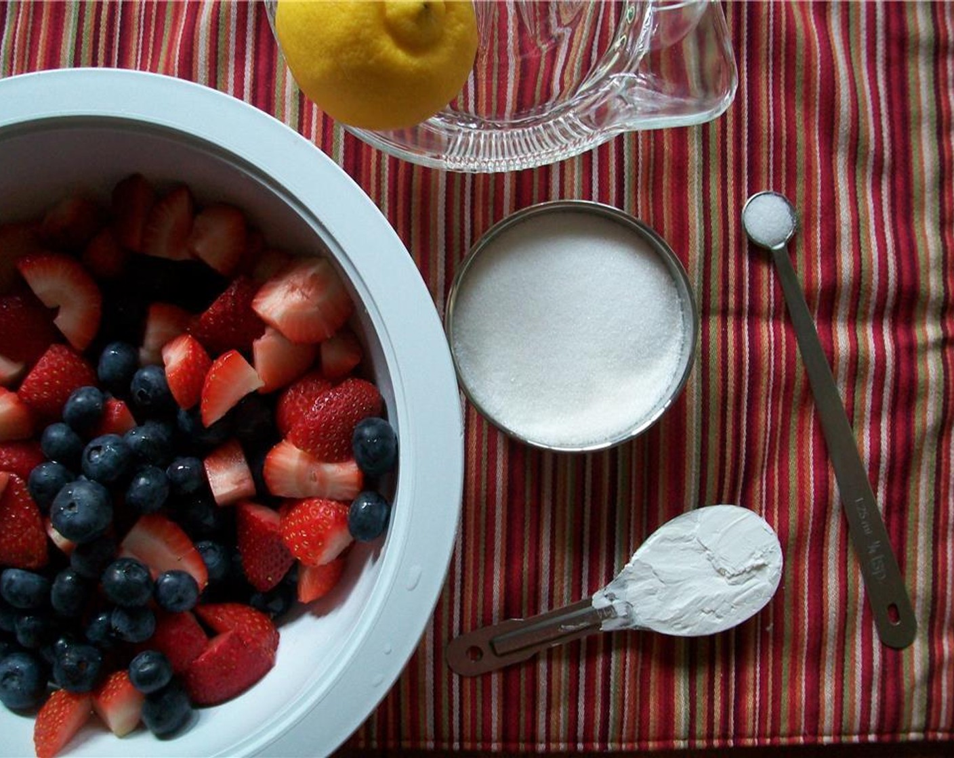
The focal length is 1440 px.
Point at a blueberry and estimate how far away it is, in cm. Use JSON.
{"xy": [82, 511], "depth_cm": 34.8}
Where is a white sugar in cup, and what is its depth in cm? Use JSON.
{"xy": [572, 326], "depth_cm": 39.6}
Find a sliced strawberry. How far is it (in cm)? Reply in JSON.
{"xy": [304, 300], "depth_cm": 36.0}
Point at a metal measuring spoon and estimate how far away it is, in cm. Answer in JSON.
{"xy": [837, 432], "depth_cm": 41.6}
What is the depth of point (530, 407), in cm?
39.6
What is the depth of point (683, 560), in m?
0.402
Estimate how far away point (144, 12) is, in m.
0.417
